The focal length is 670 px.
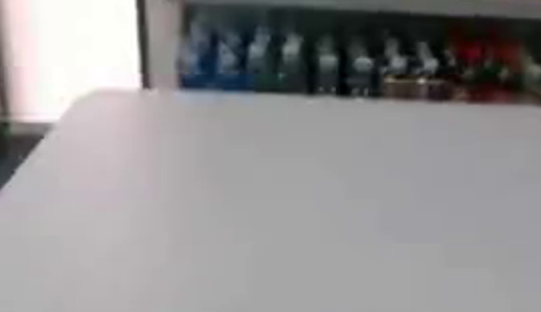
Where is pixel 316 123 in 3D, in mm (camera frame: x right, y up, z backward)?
(40, 27, -568)

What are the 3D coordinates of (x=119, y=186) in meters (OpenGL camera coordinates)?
(-0.105, -0.021, -0.465)

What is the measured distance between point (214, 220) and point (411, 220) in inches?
5.06

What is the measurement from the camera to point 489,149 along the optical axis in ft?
1.75

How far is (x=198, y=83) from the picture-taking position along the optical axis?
55.68 inches

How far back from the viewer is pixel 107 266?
382 mm

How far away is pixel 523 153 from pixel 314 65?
91.5 cm

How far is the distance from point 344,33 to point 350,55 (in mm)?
131

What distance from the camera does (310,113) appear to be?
586 mm

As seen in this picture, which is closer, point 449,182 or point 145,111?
point 449,182

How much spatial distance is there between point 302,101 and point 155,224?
233 millimetres

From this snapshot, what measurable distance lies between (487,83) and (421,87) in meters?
0.14

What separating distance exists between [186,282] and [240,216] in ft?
0.24

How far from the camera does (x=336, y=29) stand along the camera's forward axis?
1555 millimetres

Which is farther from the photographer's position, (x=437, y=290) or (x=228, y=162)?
(x=228, y=162)

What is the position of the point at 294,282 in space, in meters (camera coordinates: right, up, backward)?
(0.014, -0.072, -0.373)

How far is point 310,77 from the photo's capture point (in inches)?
55.92

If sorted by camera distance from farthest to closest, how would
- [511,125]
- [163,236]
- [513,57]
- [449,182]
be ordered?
[513,57], [511,125], [449,182], [163,236]

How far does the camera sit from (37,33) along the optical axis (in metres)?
2.08

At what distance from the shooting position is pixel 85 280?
1.214 ft

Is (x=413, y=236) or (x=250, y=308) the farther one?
(x=413, y=236)

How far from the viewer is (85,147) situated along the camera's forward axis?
20.42 inches

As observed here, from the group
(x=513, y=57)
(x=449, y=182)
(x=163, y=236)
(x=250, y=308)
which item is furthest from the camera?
(x=513, y=57)
